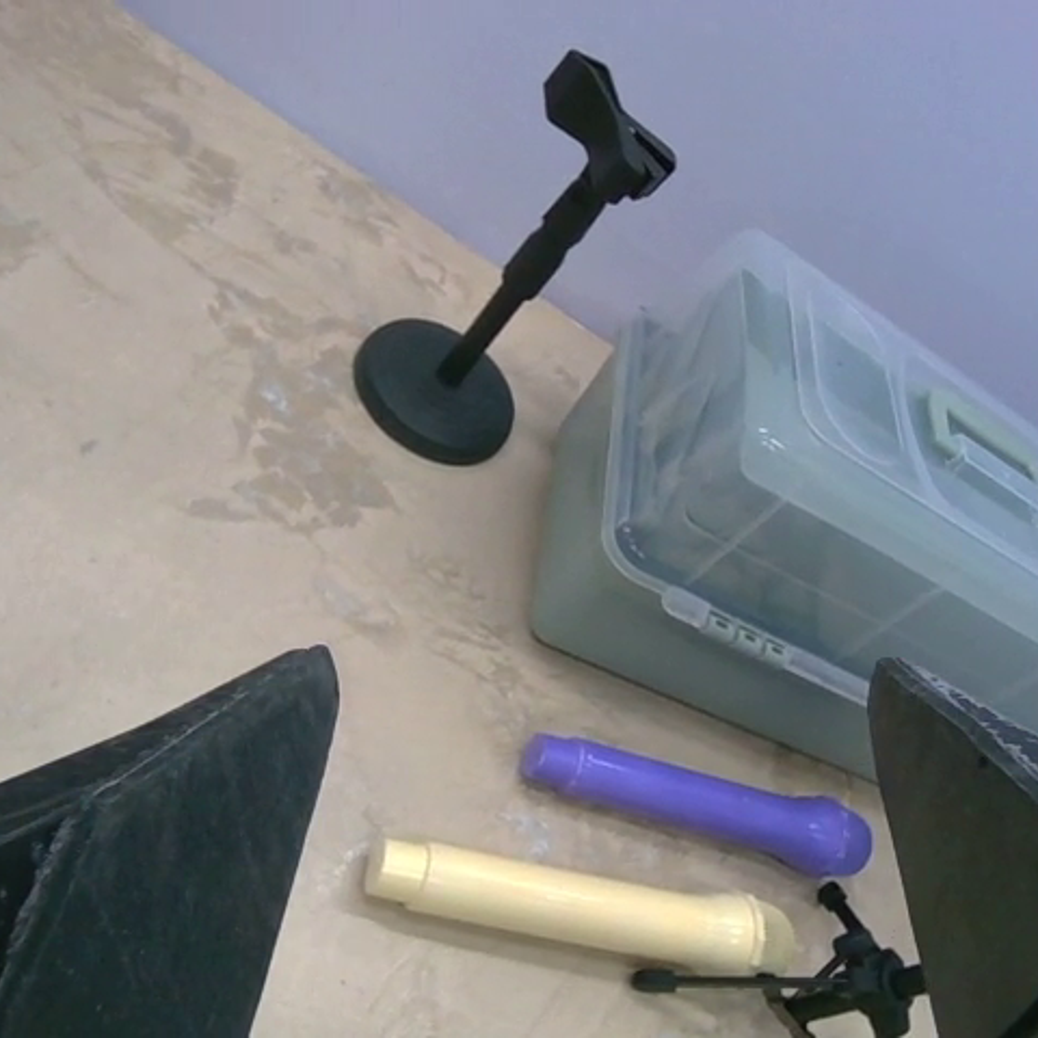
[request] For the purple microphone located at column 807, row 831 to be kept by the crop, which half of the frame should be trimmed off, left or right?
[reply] left
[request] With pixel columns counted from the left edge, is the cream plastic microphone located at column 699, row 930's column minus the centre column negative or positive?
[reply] positive
